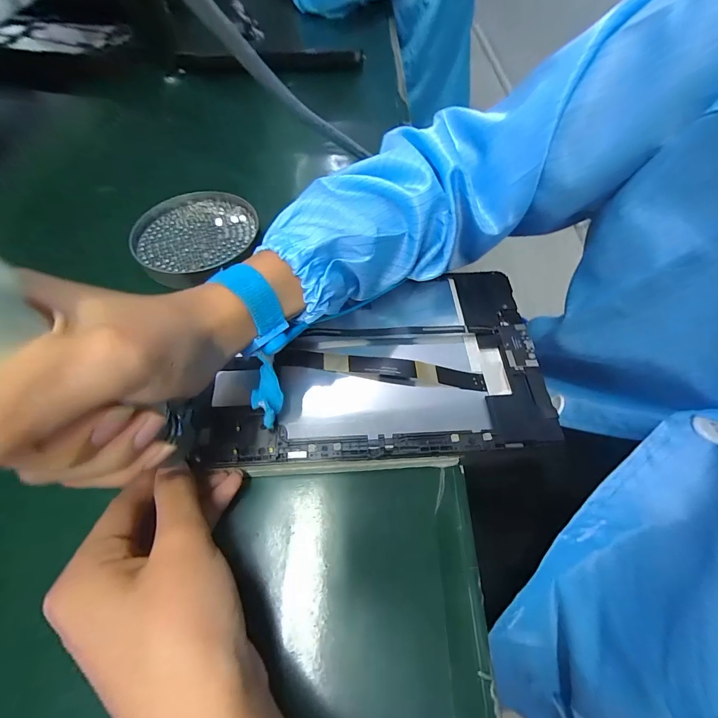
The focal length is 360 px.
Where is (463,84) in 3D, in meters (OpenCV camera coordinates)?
(0.318, -0.836, 1.084)

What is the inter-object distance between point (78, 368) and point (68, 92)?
2.456ft

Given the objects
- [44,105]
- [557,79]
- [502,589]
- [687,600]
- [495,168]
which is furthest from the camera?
[44,105]

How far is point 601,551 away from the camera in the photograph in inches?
9.27

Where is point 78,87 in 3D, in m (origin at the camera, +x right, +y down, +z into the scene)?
(-0.451, -0.437, 0.573)

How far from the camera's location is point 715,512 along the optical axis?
0.177m

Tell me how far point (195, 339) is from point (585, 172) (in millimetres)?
236

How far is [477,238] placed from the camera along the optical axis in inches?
10.82

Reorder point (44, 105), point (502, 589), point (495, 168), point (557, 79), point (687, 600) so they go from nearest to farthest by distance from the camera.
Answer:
point (687, 600) < point (557, 79) < point (495, 168) < point (502, 589) < point (44, 105)

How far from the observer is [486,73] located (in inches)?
43.86

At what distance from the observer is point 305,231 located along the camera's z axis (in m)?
0.208

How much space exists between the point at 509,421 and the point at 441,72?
109.5cm

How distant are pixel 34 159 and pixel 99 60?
24.4 cm

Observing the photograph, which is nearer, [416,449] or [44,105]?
[416,449]

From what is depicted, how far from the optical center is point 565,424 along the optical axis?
0.901 ft

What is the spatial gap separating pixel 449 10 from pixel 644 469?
1078 mm

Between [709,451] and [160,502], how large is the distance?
10.89 inches

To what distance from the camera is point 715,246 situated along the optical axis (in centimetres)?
17.2

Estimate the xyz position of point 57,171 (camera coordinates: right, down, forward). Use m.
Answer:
(-0.581, -0.362, 0.687)

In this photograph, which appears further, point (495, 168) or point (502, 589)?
point (502, 589)

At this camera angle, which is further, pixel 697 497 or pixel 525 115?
pixel 525 115

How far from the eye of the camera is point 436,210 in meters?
0.241

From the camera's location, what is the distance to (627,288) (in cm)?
21.3
